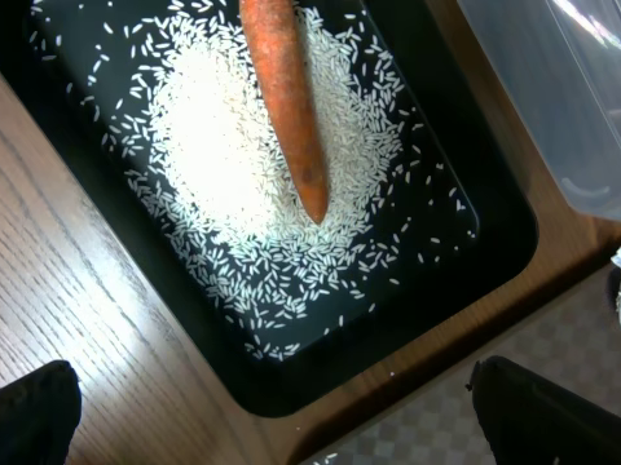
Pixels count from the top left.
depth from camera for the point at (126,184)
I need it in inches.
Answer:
The camera is 9.0 inches from the point at (126,184).
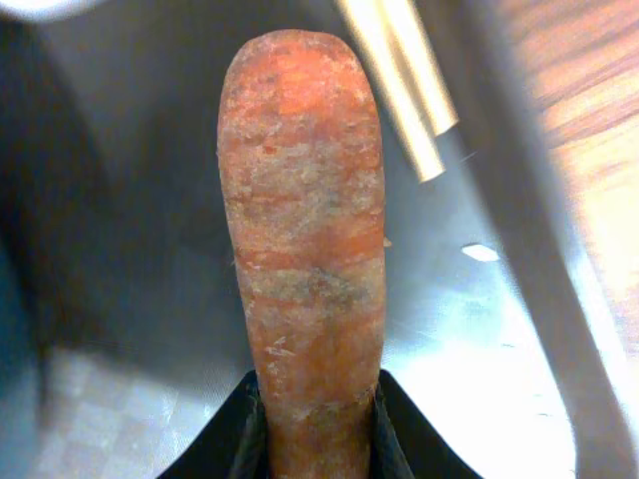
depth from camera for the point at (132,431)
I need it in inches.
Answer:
The camera is 4.7 inches from the point at (132,431).
